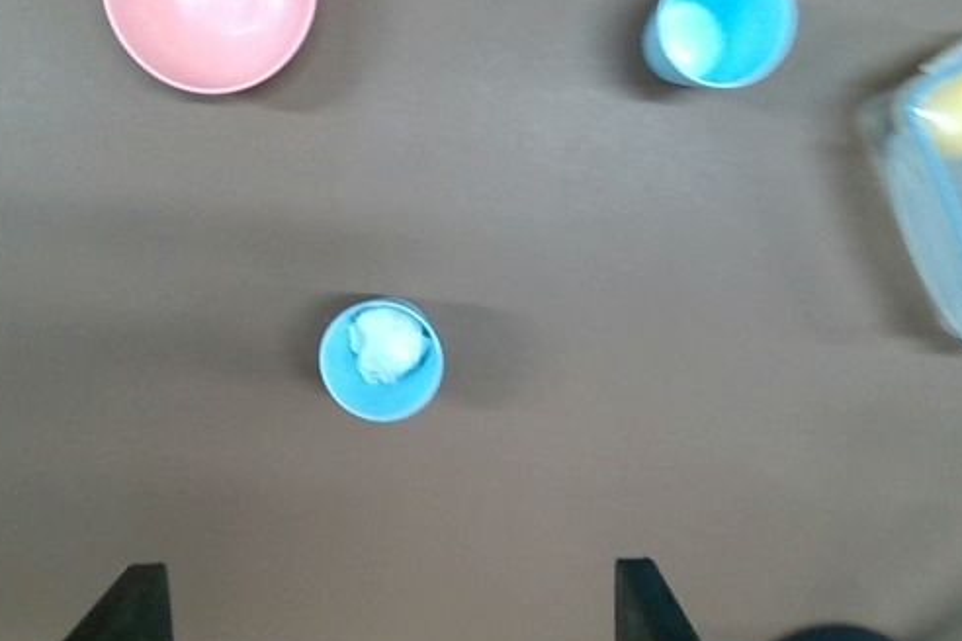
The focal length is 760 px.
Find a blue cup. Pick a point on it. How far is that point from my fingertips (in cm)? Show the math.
Where the fingertips would meet: at (395, 569), depth: about 16.4 cm
Blue cup: at (720, 32), depth: about 50.7 cm
Forward = object depth - fingertip depth = 50.7 - 16.4 = 34.3 cm
Right of the fingertips: about 19.6 cm
Down from the fingertips: about -23.6 cm
Total distance = sqrt(forward^2 + right^2 + down^2) = sqrt(34.3^2 + 19.6^2 + (-23.6)^2) = 46.0 cm
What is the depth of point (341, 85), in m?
0.52
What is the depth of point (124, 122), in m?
0.53
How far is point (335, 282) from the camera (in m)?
0.55
